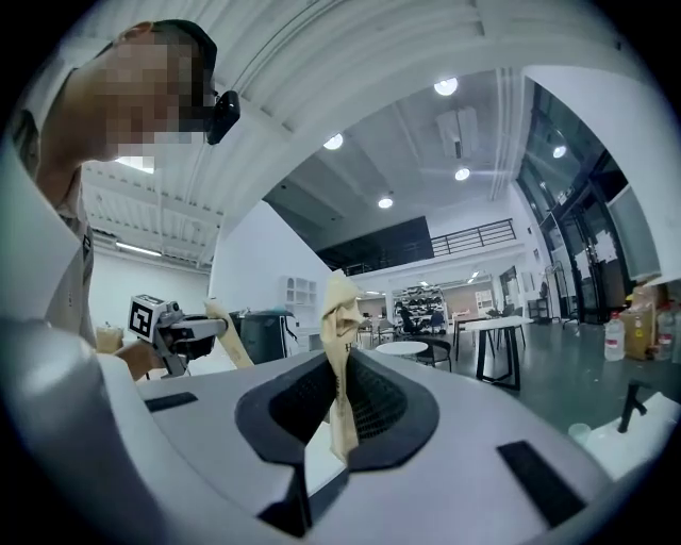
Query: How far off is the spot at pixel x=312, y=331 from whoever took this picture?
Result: ~3.5 m.
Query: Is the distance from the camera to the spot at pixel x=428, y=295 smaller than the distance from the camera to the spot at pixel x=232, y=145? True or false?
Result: False.
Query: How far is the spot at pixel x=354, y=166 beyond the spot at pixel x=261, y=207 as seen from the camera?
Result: ~2.3 m.
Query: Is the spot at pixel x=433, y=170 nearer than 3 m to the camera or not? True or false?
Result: False.
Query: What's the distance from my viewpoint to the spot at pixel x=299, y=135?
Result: ~1.1 m.
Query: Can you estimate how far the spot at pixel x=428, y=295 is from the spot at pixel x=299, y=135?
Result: ~6.4 m.
